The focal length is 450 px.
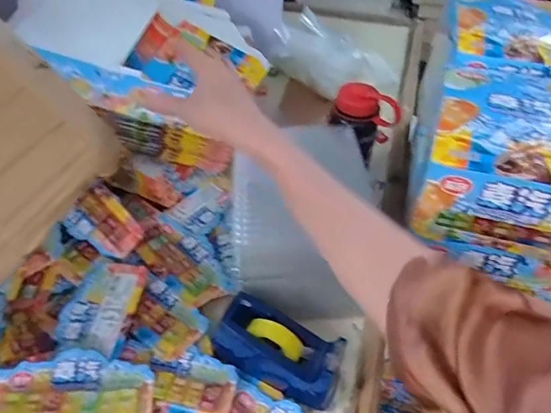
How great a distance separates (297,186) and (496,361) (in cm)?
19.3

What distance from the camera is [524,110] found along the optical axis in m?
0.429

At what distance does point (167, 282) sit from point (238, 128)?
0.250 meters

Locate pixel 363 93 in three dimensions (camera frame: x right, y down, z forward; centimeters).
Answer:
(11.3, -14.4, 57.2)

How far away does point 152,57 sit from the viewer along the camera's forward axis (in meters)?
0.725

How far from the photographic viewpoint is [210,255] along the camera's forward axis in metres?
0.578

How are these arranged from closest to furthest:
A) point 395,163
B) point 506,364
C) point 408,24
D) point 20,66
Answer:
point 506,364 → point 20,66 → point 395,163 → point 408,24

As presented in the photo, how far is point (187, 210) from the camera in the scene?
63.3cm

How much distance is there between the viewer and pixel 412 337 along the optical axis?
1.034ft

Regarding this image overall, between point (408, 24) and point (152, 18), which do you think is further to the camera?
point (408, 24)

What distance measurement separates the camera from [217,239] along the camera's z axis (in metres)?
0.606

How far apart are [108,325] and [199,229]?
6.79 inches

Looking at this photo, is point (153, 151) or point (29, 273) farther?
point (153, 151)

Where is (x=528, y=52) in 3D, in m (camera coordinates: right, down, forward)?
(0.290, -0.177, 0.515)

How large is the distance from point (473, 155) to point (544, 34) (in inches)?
12.03

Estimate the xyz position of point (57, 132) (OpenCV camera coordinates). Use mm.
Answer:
(-177, -60, 364)

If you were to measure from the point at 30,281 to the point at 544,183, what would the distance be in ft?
1.823

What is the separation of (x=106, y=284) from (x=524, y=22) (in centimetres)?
60.2

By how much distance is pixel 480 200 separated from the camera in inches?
15.68

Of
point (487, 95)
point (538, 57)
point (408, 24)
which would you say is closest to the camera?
point (487, 95)

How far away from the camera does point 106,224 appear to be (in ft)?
1.741

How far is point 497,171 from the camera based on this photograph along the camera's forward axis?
379mm

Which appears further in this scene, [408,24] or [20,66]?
[408,24]
